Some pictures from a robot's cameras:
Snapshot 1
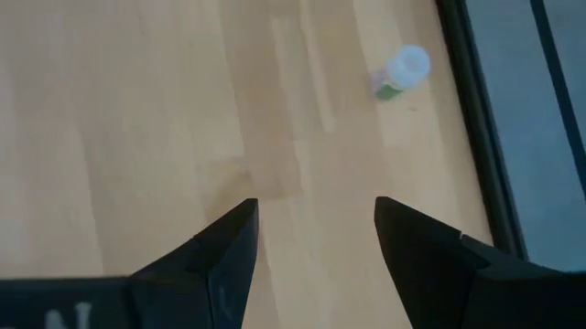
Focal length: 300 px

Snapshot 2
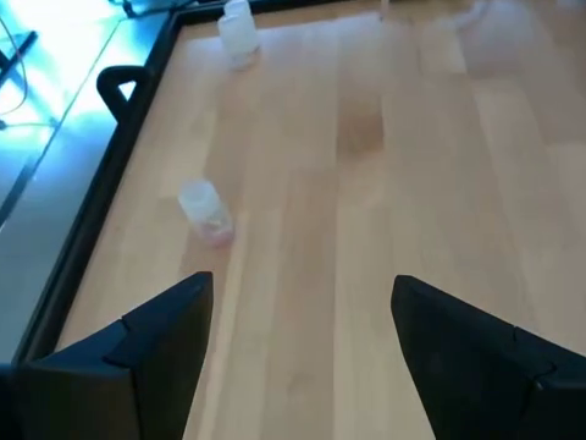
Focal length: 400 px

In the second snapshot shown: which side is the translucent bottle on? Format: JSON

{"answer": "left"}

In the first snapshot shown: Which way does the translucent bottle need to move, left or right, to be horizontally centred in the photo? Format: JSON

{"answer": "left"}

